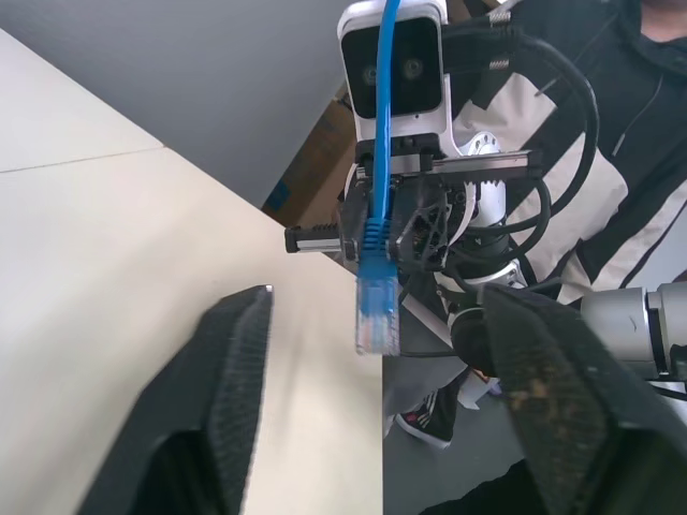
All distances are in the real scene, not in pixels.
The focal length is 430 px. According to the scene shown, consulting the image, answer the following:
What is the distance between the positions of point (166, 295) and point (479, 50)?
0.292 m

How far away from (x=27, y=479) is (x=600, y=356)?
23.8 cm

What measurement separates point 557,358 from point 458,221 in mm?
161

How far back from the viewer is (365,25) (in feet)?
0.546

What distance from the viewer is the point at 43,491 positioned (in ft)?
0.624

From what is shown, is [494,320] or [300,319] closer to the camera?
[494,320]

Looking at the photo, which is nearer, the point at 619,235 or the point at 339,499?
the point at 339,499

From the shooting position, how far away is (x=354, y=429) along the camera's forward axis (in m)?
0.363

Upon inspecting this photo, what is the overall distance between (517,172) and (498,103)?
2.211 feet

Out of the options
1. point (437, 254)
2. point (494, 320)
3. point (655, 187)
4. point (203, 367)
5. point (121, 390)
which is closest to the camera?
point (203, 367)

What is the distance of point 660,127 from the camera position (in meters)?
0.711

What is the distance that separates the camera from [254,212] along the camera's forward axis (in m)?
0.598

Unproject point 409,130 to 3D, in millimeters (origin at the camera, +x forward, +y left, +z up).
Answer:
(197, -31, 60)

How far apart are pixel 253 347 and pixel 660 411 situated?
70mm

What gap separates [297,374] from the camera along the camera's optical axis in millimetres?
373

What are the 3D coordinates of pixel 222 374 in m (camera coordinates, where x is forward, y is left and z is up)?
(0.066, 0.019, -0.018)

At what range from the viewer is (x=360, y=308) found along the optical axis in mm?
114

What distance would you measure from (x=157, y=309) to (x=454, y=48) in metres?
0.278

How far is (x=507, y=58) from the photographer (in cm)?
17.6

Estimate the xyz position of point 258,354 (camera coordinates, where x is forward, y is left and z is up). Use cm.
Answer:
(8.9, 1.8, -2.0)

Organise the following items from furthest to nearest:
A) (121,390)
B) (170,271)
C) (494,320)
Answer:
(170,271) → (121,390) → (494,320)

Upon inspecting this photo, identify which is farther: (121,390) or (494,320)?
(121,390)

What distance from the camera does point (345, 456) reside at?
332 mm
